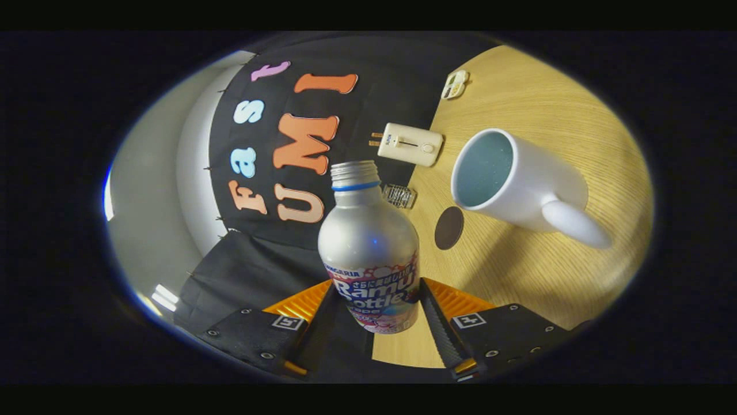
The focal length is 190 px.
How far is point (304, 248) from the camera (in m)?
1.480
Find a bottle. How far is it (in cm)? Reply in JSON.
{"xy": [368, 253], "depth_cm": 10.0}
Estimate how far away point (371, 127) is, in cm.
75.2
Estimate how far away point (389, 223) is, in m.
0.107
